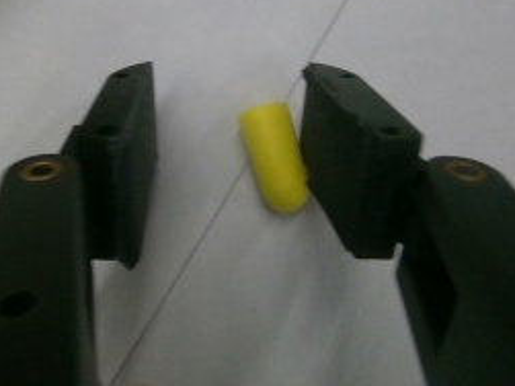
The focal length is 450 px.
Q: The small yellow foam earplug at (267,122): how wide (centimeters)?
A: 1.1
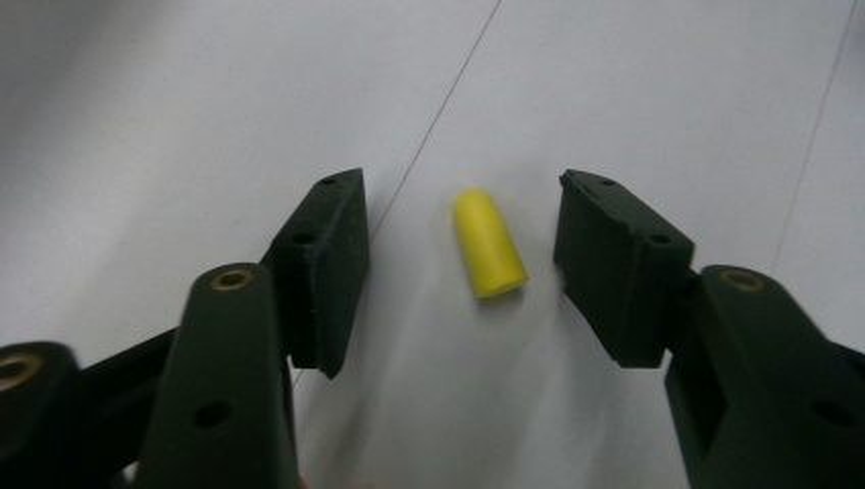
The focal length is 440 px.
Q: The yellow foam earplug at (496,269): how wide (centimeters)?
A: 1.1
